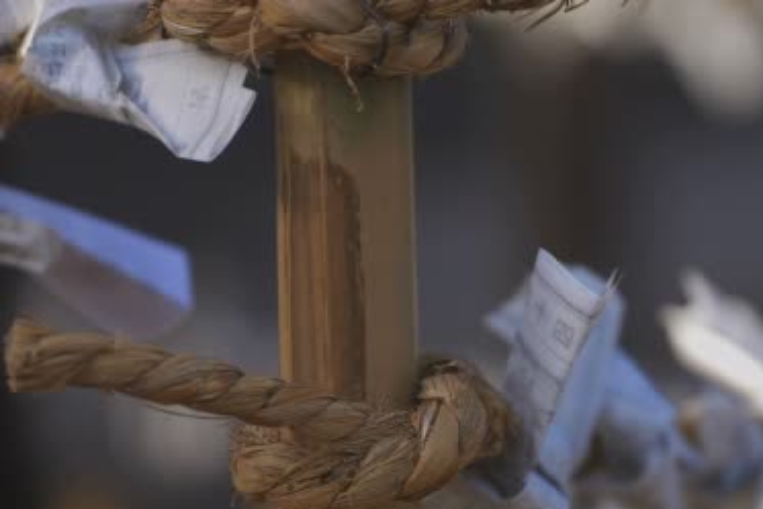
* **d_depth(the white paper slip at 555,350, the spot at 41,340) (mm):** 102
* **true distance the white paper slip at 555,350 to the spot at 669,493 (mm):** 117
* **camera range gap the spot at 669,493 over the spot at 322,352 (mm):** 139
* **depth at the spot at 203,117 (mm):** 660
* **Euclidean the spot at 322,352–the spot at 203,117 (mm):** 66
